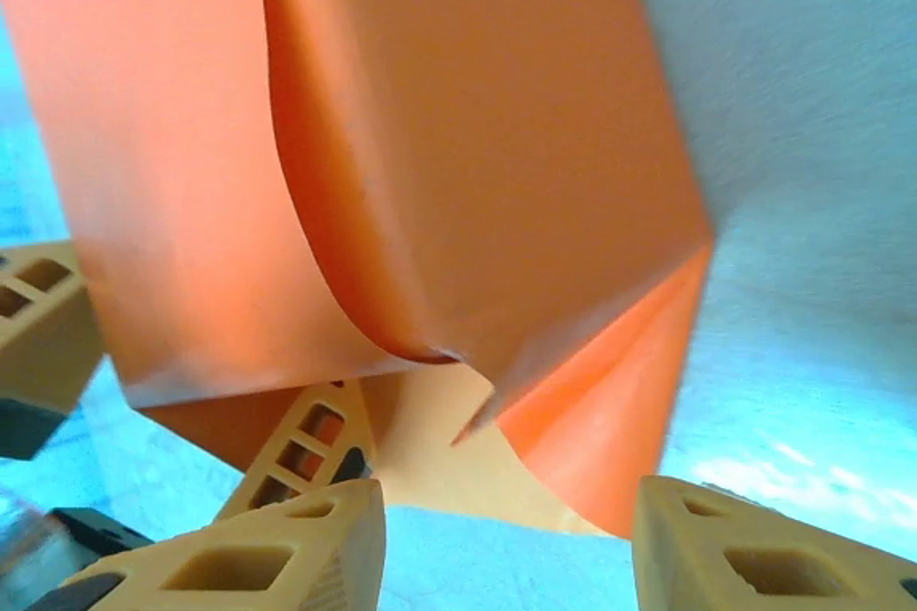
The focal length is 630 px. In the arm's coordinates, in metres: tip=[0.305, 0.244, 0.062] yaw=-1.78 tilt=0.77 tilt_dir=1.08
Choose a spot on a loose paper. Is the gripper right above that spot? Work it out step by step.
Loose paper: pixel (614, 396)
Where the gripper would land: (685, 393)
Offset right in the image ≈ -0.015 m
Offset up in the image ≈ -0.003 m
Image right, in the arm's axes = (cos(yaw), sin(yaw)) = (cos(-1.78), sin(-1.78)) = (-0.208, -0.978)
Image up, in the arm's axes = (-sin(yaw), cos(yaw)) = (0.978, -0.208)
Move = offset right × image right + offset up × image up = -0.015 × (-0.208, -0.978) + (-0.003) × (0.978, -0.208) = (0.000, 0.015) m
Target = tip + move = (0.305, 0.244) + (0.000, 0.015) = (0.305, 0.259) m
Distance to move = √(0.000² + 0.015²) = 0.015 m
Lined up (within 0.02 m)? 0.015 < 0.02, so yes
